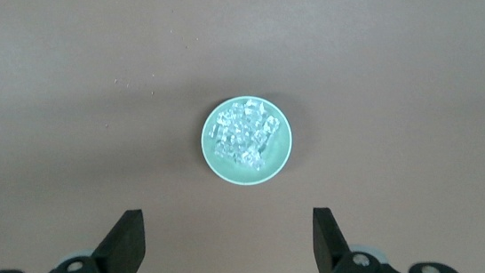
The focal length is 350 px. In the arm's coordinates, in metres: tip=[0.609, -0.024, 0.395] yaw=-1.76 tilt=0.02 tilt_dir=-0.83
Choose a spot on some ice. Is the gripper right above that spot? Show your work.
Ice: at (247, 131)
Going straight down, the gripper lands at: (238, 109)
Offset right in the picture ≈ 0.014 m
Offset up in the picture ≈ -0.035 m
Picture right, in the arm's axes = (cos(yaw), sin(yaw)) = (cos(-1.76), sin(-1.76)) = (-0.188, -0.982)
Picture up, in the arm's axes = (-sin(yaw), cos(yaw)) = (0.982, -0.188)
Move = offset right * picture right + offset up * picture up = 0.014 * (-0.188, -0.982) + (-0.035) * (0.982, -0.188) = (-0.037, -0.007) m
Goal = tip + move = (0.609, -0.024) + (-0.037, -0.007) = (0.572, -0.031) m
Distance to move = sqrt((-0.037)^2 + (-0.007)^2) = 0.038 m
Lined up (within 0.02 m)? 0.038 >= 0.02, so no
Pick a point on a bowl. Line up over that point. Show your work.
Bowl: at (211, 155)
Going straight down, the gripper lands at: (238, 109)
Offset right in the picture ≈ -0.041 m
Offset up in the picture ≈ -0.071 m
Picture right, in the arm's axes = (cos(yaw), sin(yaw)) = (cos(-1.76), sin(-1.76)) = (-0.188, -0.982)
Picture up, in the arm's axes = (-sin(yaw), cos(yaw)) = (0.982, -0.188)
Move = offset right * picture right + offset up * picture up = -0.041 * (-0.188, -0.982) + (-0.071) * (0.982, -0.188) = (-0.062, 0.054) m
Goal = tip + move = (0.609, -0.024) + (-0.062, 0.054) = (0.547, 0.030) m
Distance to move = sqrt((-0.062)^2 + 0.054^2) = 0.082 m
Lined up before the move (within 0.02 m)? 0.082 >= 0.02, so no
